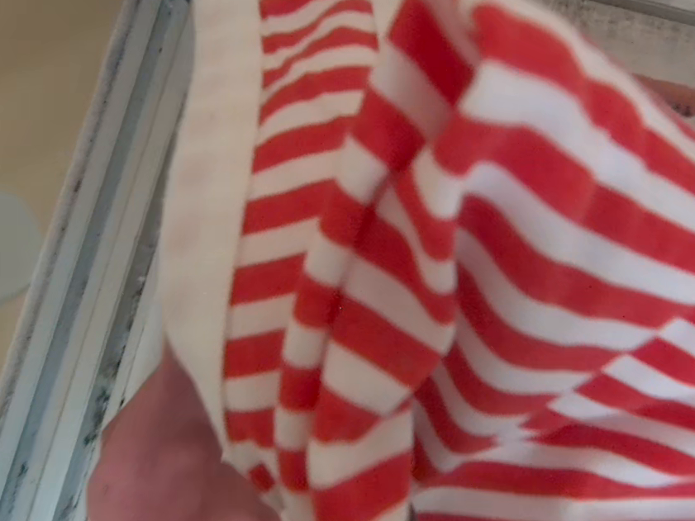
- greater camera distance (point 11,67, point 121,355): point 121,355
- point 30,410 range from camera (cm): 26.1
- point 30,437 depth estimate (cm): 25.8
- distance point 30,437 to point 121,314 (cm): 6.4
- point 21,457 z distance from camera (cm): 25.7
